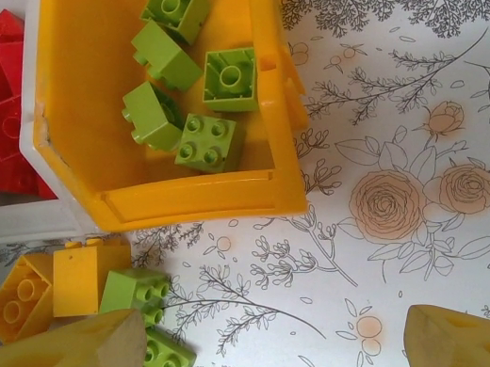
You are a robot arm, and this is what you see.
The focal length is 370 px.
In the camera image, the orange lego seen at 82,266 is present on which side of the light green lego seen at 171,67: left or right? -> left
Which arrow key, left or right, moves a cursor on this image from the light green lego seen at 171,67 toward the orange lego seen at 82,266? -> left
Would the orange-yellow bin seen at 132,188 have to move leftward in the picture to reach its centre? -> no
